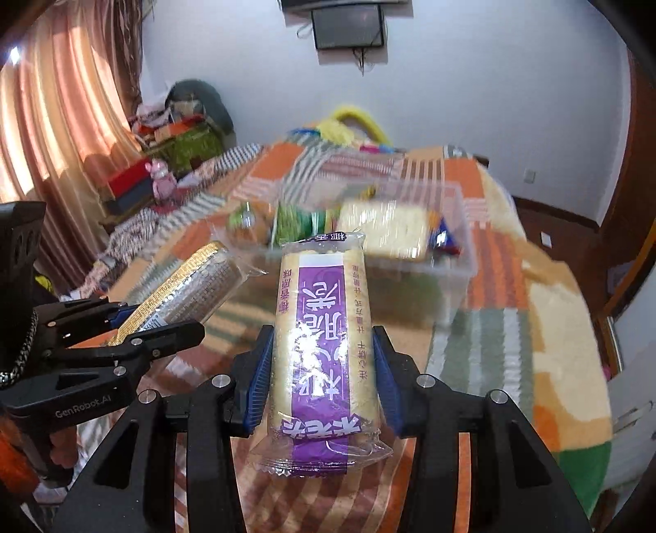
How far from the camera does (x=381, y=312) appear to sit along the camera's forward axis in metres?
0.229

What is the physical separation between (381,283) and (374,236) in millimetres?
38

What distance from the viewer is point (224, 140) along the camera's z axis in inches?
65.74

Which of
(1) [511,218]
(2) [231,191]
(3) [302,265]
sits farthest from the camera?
(2) [231,191]

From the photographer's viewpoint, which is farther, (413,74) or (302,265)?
(413,74)

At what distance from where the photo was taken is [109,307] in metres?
0.127

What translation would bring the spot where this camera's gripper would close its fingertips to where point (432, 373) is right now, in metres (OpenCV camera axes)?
(0.089, 0.045, 0.049)

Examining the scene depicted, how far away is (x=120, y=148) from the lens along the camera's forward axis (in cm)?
124.6

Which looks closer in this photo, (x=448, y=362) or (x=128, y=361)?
(x=128, y=361)

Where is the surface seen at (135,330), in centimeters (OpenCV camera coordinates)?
(-10.4, 3.3, 11.2)

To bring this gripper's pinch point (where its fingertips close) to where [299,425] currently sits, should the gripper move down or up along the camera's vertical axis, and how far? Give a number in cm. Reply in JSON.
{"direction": "down", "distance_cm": 2.0}

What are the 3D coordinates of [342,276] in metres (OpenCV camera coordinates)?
(0.010, 0.002, 0.120)

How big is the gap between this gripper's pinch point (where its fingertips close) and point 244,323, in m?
0.147

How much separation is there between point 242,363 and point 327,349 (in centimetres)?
3.4

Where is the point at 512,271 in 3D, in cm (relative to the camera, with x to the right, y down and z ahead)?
(20.8, -0.1, 21.7)

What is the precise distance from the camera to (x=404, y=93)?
116.1 centimetres

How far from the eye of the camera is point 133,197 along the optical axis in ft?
3.010

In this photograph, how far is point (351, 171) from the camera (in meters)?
0.601

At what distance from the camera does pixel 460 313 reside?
0.212 metres

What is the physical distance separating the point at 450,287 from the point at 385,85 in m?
1.517

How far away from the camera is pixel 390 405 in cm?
7.5

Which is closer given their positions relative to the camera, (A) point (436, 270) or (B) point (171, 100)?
(A) point (436, 270)

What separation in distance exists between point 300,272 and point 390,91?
5.129 feet

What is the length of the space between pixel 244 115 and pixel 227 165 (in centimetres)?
78.6

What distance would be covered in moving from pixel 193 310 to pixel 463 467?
0.683ft

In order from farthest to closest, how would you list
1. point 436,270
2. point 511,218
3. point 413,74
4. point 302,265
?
point 413,74 > point 511,218 > point 436,270 > point 302,265

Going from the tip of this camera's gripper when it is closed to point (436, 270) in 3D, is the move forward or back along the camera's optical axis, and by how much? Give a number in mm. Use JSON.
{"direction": "forward", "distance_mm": 41}
